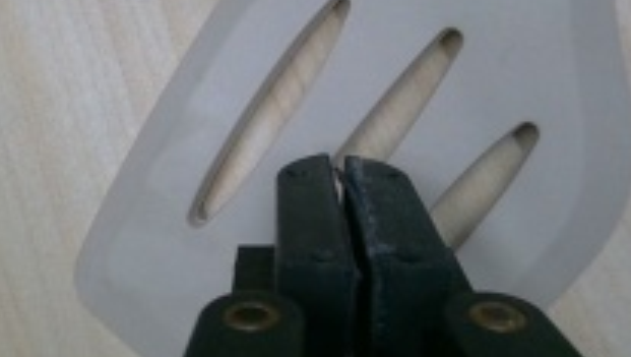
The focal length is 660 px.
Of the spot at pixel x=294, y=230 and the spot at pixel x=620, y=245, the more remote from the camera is the spot at pixel x=620, y=245.
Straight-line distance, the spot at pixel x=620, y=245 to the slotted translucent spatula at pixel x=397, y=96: 4.4 centimeters.
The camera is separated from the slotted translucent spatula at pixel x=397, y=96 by 11.9 centimeters.
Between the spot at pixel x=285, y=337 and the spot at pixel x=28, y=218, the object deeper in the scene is the spot at pixel x=28, y=218.
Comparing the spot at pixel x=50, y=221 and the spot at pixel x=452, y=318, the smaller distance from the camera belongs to the spot at pixel x=452, y=318.
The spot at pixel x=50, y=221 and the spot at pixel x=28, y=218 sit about 0.5 centimeters from each other.
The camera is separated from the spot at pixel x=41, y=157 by 12.7 centimeters.
